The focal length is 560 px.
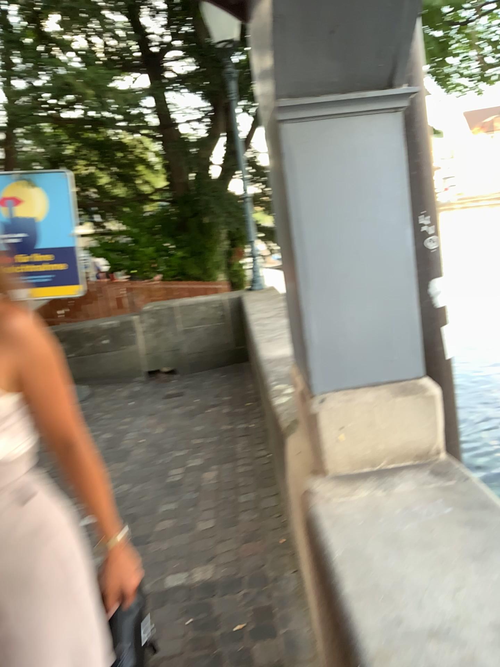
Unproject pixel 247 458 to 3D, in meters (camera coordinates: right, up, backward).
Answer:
(-0.02, -0.78, -3.44)

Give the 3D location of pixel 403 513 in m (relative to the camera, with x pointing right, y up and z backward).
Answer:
(0.35, -0.41, -1.27)

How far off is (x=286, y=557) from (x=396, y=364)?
3.97 feet

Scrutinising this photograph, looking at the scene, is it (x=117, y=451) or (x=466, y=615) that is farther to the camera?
(x=117, y=451)

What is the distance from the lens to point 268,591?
84.3 inches

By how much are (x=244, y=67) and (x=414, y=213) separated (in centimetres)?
73

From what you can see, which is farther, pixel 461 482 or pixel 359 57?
pixel 461 482

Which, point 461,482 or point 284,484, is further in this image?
point 284,484

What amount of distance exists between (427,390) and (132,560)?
2.79 feet

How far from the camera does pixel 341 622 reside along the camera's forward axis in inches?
39.0

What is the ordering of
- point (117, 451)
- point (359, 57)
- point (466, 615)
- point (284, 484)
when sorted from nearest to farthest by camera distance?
point (466, 615) < point (359, 57) < point (284, 484) < point (117, 451)

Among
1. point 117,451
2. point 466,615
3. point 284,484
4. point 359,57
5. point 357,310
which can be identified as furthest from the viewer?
point 117,451

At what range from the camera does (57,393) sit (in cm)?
101

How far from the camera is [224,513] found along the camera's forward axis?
280cm

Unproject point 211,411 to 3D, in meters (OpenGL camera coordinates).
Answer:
(-0.33, -0.65, -4.55)

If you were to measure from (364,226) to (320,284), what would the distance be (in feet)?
0.60

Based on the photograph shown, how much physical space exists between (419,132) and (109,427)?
364 cm

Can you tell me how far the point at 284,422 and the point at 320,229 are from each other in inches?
34.6

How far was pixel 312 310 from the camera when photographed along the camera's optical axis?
1.44m

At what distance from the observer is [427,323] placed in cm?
172

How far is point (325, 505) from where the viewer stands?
1.36 m

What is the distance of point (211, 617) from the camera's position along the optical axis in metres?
2.05

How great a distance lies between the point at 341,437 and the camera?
58.7 inches
